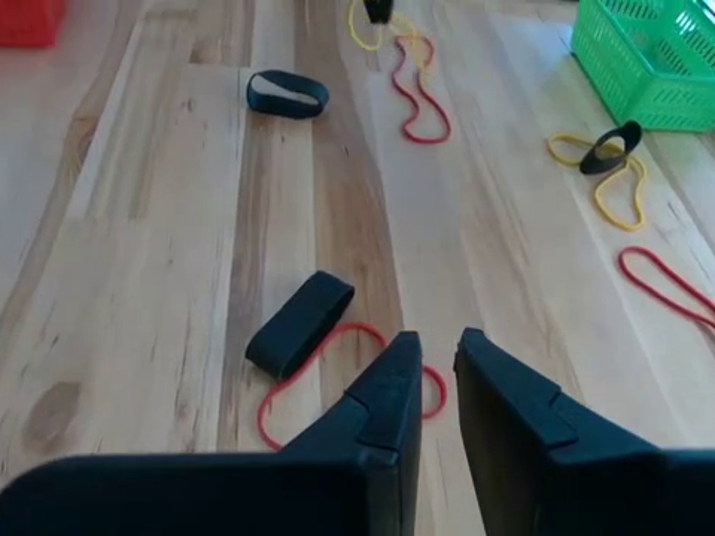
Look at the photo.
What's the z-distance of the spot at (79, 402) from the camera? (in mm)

212 millimetres

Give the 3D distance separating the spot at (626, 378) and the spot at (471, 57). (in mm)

304 millimetres

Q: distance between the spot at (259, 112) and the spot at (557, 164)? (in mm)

216 millimetres

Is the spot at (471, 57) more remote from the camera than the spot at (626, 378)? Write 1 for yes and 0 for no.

1

